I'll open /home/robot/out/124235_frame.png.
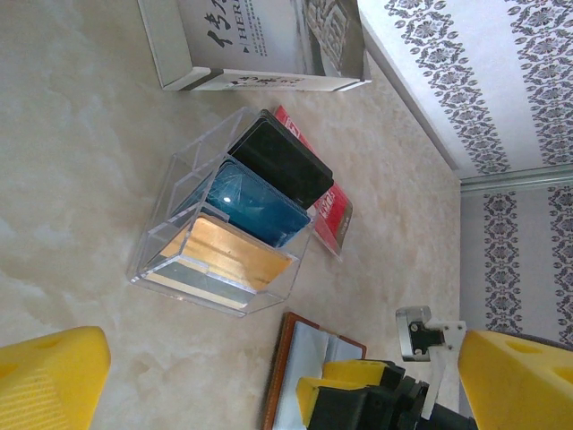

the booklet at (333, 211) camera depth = 0.395 metres
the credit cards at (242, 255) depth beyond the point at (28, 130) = 0.053 metres
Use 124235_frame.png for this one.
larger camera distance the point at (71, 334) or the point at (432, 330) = The point at (432, 330)
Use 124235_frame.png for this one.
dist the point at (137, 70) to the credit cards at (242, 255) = 0.144 metres
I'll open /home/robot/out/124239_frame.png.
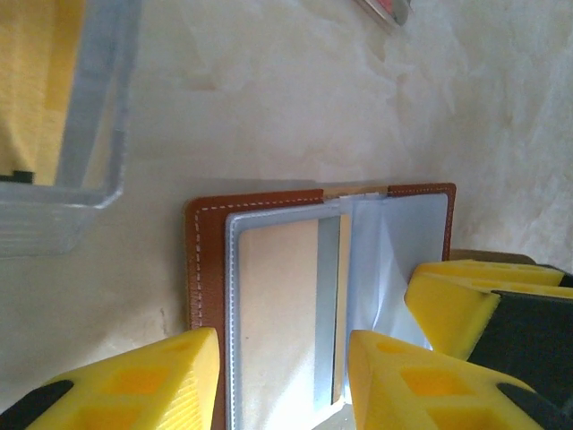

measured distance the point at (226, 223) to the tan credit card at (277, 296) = 0.035 metres
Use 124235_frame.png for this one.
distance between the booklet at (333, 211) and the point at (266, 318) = 0.146 metres
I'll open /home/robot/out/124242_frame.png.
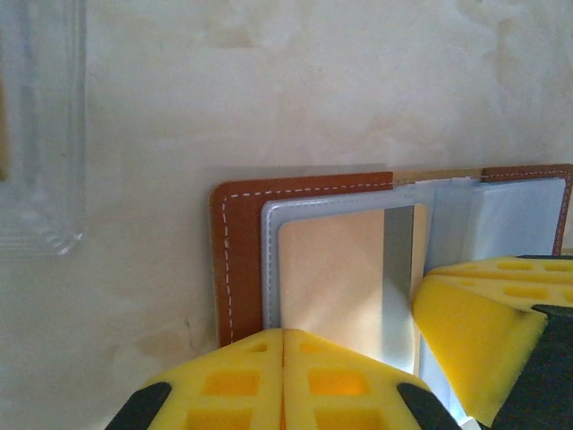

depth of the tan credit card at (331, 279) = 0.101 metres
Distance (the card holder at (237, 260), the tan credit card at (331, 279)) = 0.030 metres
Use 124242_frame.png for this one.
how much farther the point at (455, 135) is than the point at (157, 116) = 0.045 metres
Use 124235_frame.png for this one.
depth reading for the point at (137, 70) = 0.236 metres
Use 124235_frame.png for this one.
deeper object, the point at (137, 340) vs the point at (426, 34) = The point at (426, 34)
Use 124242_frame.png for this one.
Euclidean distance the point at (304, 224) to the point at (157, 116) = 0.045 metres
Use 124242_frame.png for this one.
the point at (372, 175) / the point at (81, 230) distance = 0.077 metres
